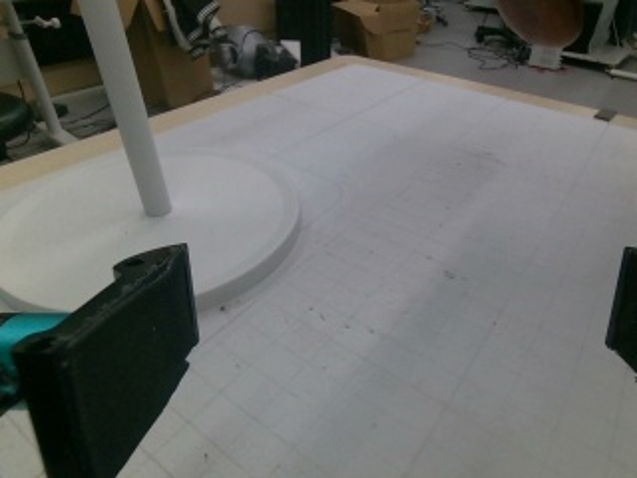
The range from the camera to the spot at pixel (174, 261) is 0.09 meters.
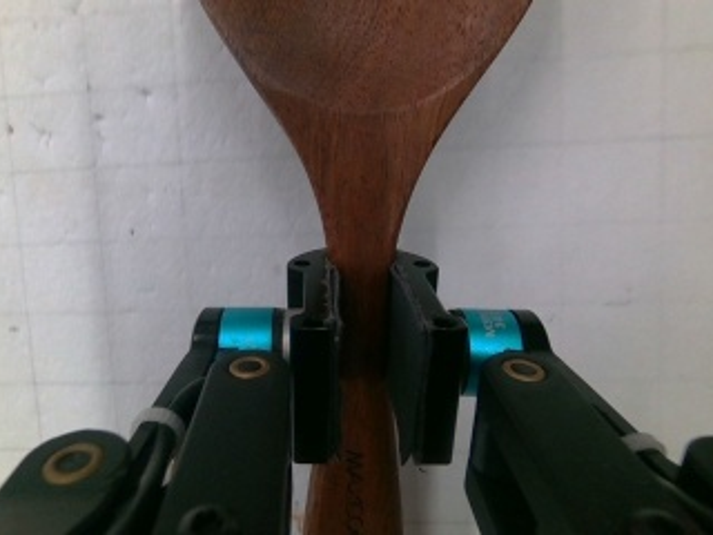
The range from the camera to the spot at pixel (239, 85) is 0.12 meters.
